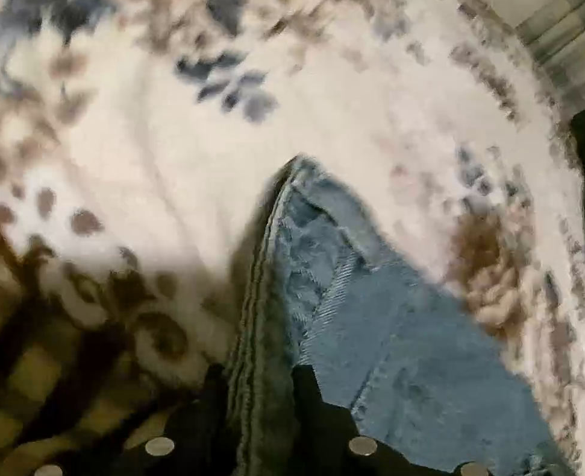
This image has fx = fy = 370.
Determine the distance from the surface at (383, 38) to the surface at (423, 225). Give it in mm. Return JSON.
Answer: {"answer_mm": 243}
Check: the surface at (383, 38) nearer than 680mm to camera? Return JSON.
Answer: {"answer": true}
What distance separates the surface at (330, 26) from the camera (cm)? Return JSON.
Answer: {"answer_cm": 31.5}
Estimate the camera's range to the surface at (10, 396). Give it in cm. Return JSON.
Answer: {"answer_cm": 9.7}
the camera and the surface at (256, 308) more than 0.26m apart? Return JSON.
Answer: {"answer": false}
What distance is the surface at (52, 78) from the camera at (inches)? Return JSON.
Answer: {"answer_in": 6.1}
